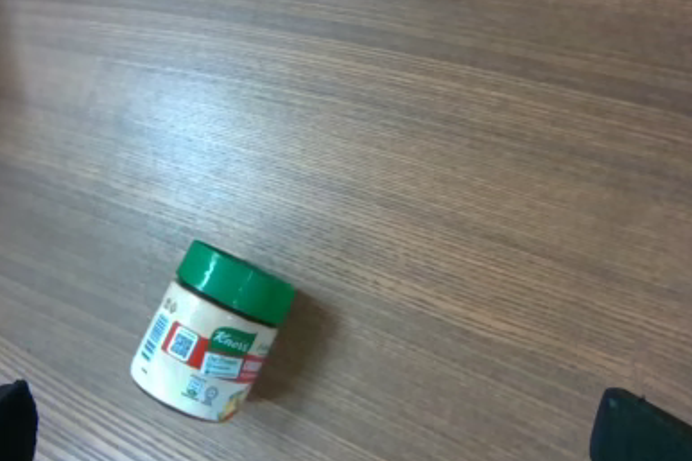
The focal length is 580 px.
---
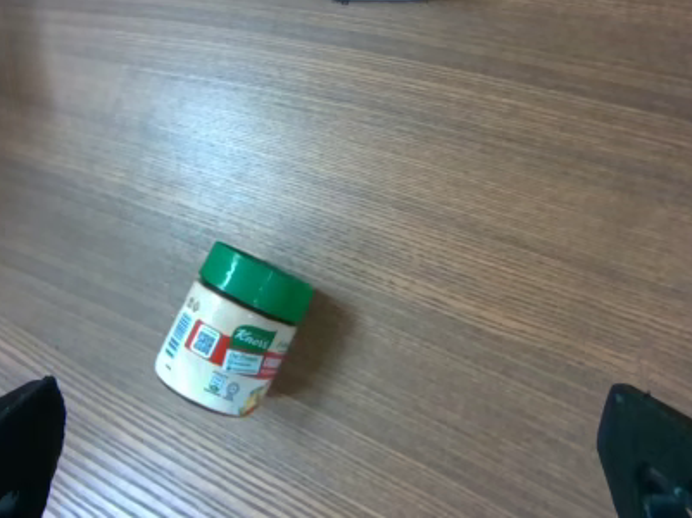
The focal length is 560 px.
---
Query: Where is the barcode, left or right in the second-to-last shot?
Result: left
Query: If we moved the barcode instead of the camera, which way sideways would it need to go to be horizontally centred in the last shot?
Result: right
